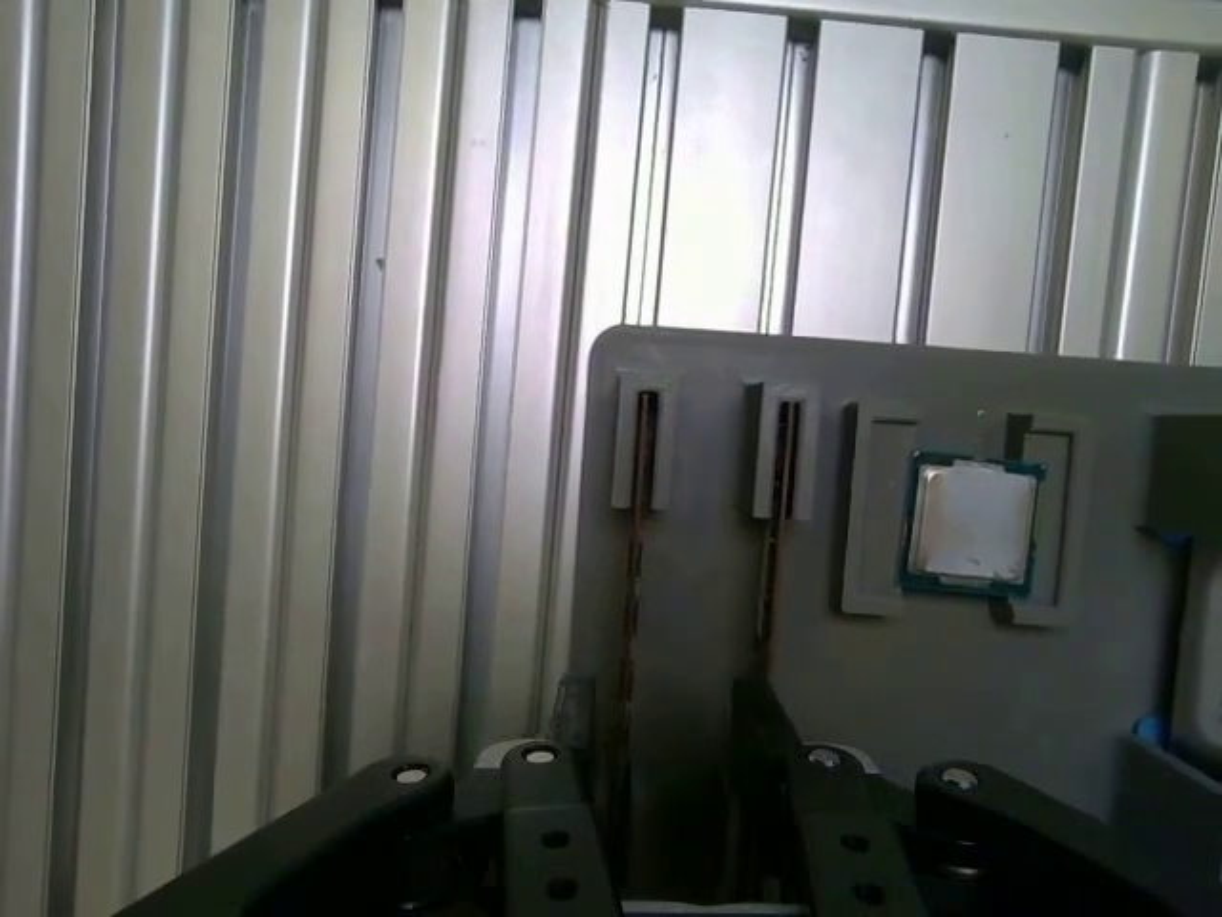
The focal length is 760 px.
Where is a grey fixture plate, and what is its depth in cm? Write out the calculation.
Location: (1033, 686)
Endpoints: (579, 590), (1175, 633)
Apparent span = √((1175 − 579)² + (633 − 590)²) = 598 px
Actual span ≈ 17.0 cm
Depth = focal length × actual span ÷ apparent span = 760 × 17.0 ÷ 598 = 21.6 cm
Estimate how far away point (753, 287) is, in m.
0.216
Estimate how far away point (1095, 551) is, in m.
0.211
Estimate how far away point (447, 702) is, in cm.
22.2
